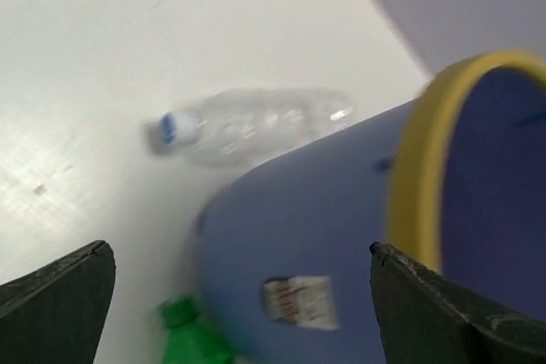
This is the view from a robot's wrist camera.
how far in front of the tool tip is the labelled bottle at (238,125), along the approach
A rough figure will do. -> 0.24 meters forward.
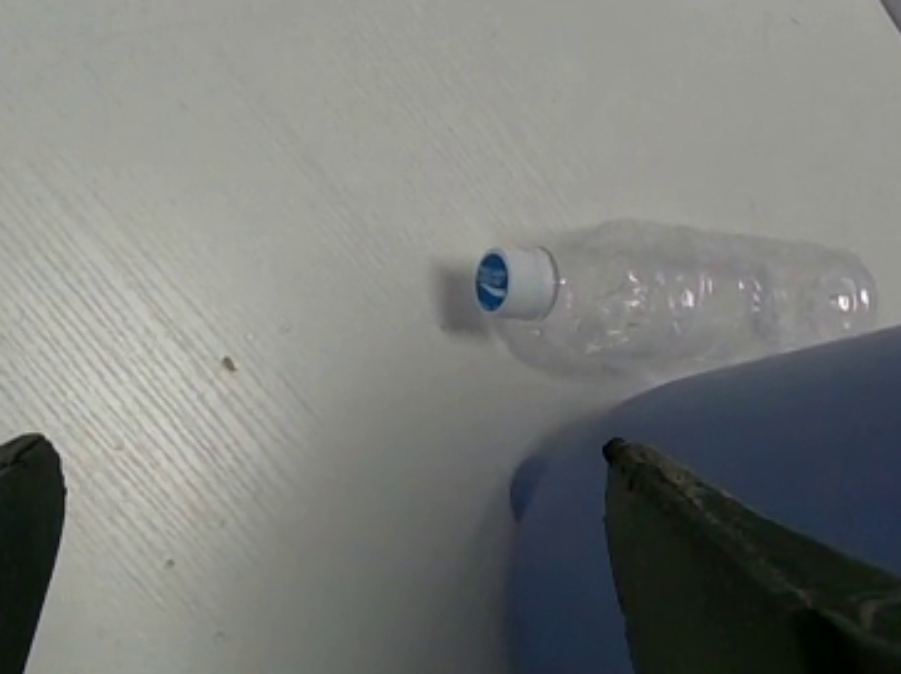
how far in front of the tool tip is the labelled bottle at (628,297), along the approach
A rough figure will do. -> 0.20 meters forward.
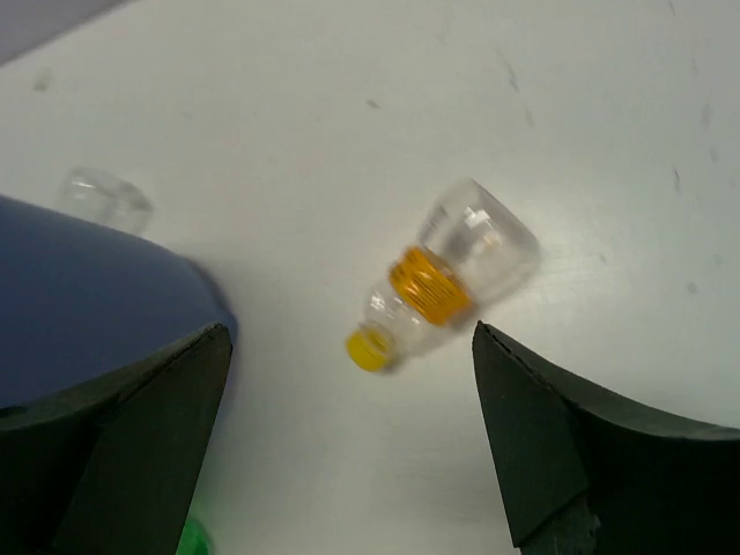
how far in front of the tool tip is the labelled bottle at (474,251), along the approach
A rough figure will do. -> 0.14 meters forward.
